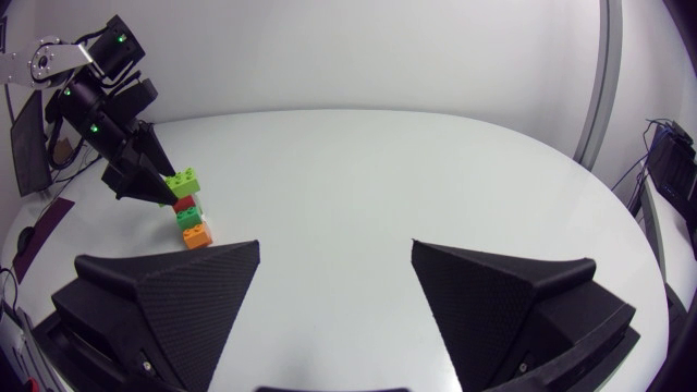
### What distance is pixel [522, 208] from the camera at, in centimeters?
31.7 centimeters.

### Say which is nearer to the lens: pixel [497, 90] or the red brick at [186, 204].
The red brick at [186, 204].

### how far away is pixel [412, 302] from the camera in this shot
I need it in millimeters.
228 millimeters.

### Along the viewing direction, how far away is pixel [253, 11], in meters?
0.558 meters.

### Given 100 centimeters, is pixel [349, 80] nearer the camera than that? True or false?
True.

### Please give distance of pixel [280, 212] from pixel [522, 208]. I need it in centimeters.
38.0 centimeters.

